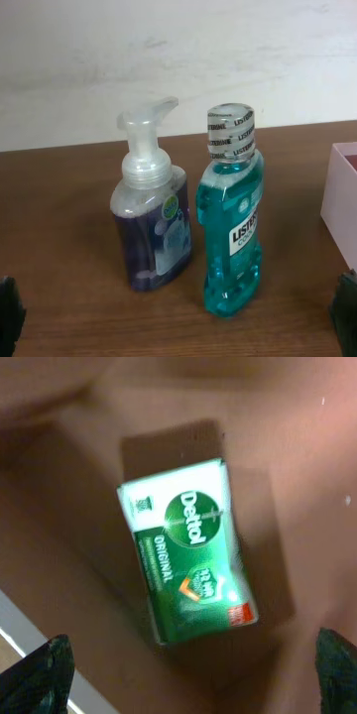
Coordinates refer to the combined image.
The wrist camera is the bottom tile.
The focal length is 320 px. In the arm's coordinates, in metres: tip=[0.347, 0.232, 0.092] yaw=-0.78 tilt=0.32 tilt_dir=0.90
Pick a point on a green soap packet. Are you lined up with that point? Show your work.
Green soap packet: pixel (186, 550)
Going straight down, the gripper lands at: (188, 588)
Error right in the picture ≈ -0.001 m
Error up in the picture ≈ 0.020 m
Picture right, in the arm's axes = (cos(yaw), sin(yaw)) = (cos(-0.78), sin(-0.78)) = (0.711, -0.703)
Picture up, in the arm's axes = (-sin(yaw), cos(yaw)) = (0.703, 0.711)
Move = error right × picture right + error up × picture up = -0.001 × (0.711, -0.703) + 0.020 × (0.703, 0.711) = (0.013, 0.015) m
Goal = tip + move = (0.347, 0.232) + (0.013, 0.015) = (0.360, 0.247) m
Length of the move = √(0.013² + 0.015²) = 0.01985 m
Lined up (within 0.02 m)? 0.01985 < 0.02, so yes
